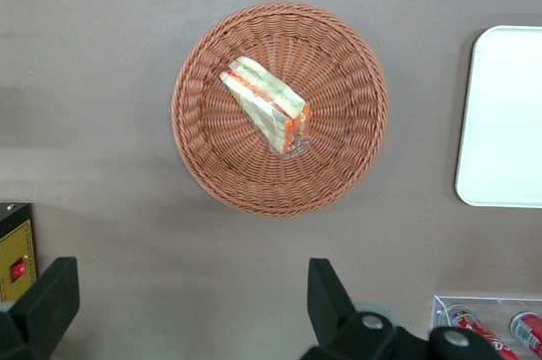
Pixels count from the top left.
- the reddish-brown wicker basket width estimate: 29 cm.
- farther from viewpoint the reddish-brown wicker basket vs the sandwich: The reddish-brown wicker basket.
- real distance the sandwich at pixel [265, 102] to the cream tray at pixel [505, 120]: 38 cm.
